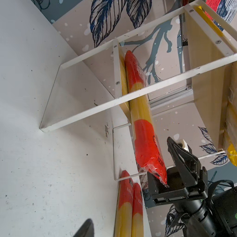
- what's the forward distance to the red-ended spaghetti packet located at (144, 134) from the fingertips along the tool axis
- 16.5 centimetres
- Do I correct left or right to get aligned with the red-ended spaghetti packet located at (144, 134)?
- right
